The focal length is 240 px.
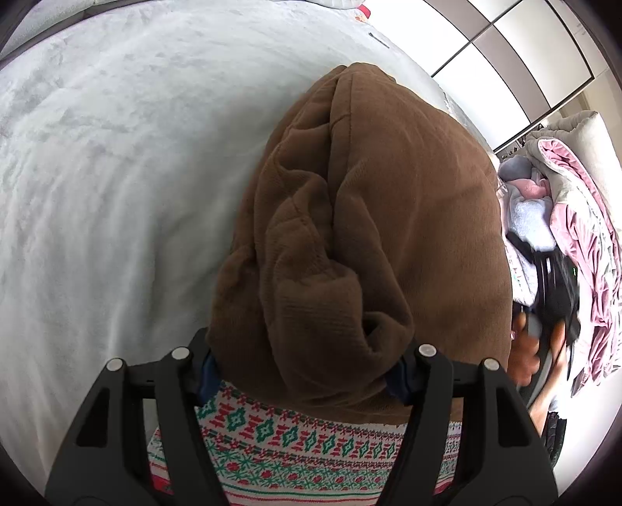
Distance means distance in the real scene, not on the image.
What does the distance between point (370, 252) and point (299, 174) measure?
0.051 m

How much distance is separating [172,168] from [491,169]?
1.071 feet

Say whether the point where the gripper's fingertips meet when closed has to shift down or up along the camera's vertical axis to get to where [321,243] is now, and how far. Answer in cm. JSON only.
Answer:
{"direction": "up", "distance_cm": 3.6}

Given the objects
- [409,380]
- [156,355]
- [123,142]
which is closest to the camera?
[409,380]

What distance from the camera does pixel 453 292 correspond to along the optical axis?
12.4cm

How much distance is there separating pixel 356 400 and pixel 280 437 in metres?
0.058

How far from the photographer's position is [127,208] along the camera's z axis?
11.2 cm

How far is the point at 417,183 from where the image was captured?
12.2 centimetres

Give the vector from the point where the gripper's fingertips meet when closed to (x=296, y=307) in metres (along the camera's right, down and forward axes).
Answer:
(-0.002, -0.013, -0.050)

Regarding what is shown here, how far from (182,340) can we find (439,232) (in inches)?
6.35

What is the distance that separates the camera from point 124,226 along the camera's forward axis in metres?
0.108

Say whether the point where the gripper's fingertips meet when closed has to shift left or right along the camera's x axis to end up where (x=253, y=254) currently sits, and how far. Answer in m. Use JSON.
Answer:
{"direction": "left", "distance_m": 0.023}

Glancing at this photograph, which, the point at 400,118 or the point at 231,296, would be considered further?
the point at 400,118

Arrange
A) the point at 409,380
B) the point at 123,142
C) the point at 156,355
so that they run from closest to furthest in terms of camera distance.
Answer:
the point at 409,380, the point at 156,355, the point at 123,142

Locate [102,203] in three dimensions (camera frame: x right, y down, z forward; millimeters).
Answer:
(-121, -25, 103)

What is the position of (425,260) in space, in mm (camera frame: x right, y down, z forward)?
(71, 8, 125)

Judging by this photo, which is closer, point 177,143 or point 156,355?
point 156,355

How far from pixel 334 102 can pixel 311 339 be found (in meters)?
0.143

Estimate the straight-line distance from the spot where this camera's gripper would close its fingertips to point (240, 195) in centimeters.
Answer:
8.2

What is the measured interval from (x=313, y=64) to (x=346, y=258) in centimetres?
32.1

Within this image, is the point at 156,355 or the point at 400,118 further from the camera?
the point at 400,118

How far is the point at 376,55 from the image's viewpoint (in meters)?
0.480

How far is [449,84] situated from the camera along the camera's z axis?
1237mm

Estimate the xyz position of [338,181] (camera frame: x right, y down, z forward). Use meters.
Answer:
(0.017, -0.031, 0.112)

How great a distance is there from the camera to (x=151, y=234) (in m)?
0.116

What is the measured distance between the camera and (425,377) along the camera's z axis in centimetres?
6.7

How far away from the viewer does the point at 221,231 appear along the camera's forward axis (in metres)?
0.138
